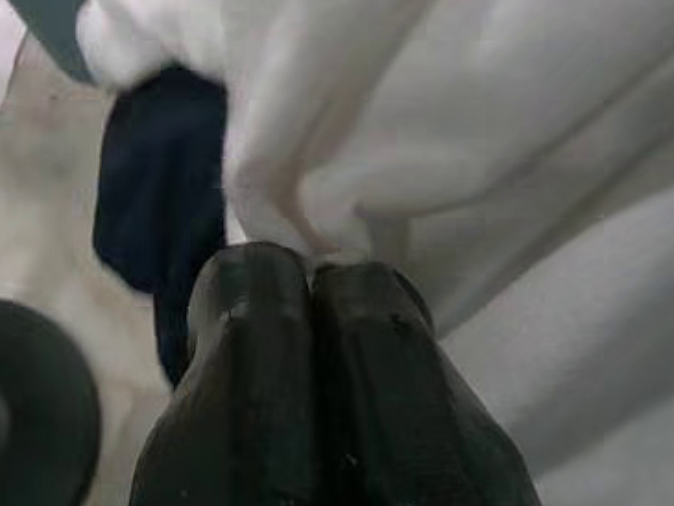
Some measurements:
The Euclidean distance from the surface at 181,394 to the surface at 525,333 measures 50 mm.
From the viewpoint of this photo, the surface at 606,255 is 95 mm away.
The estimated depth of the surface at 181,394 from the camera is 70 mm.
Straight-line distance, the surface at 534,405 to the surface at 560,410: 4 mm.
The range from the camera to the surface at 534,405 is 103 mm.
The estimated depth of the surface at 48,176 from the camera is 896 mm.
Between the surface at 560,410 and the surface at 170,425, the nearer to the camera turns out to be the surface at 170,425.
